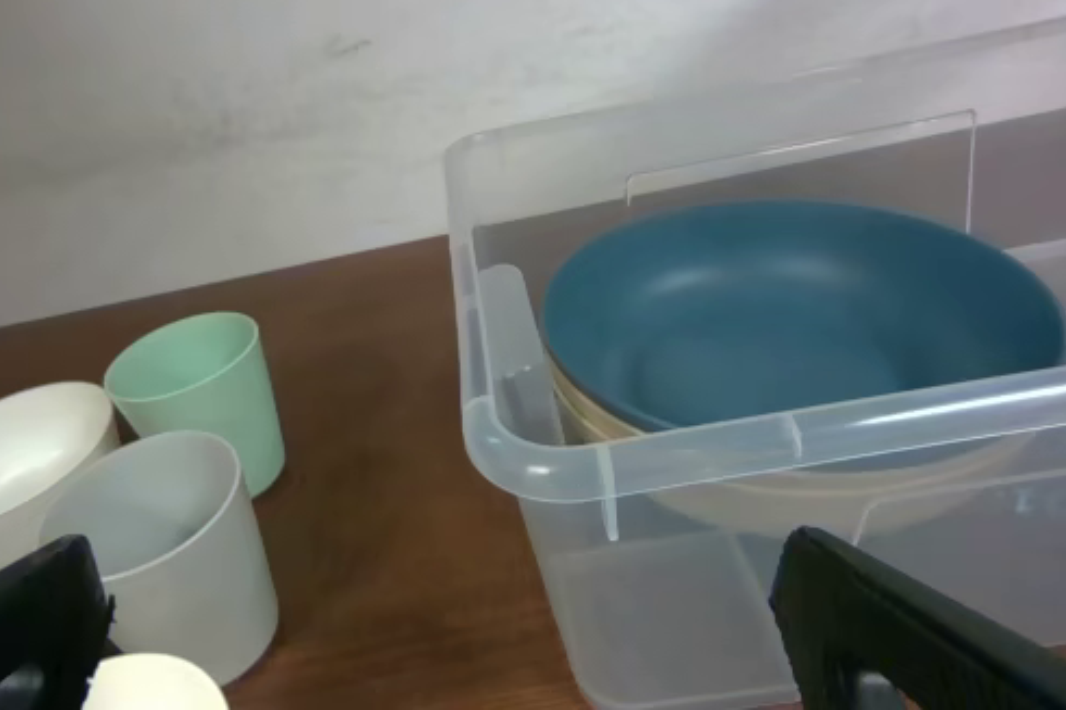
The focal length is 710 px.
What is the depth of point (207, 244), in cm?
61.2
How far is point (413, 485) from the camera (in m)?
0.358
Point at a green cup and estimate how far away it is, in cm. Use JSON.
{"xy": [192, 350], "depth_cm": 37.6}
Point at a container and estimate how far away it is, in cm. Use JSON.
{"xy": [973, 133], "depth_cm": 38.6}
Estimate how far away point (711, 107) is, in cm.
37.1
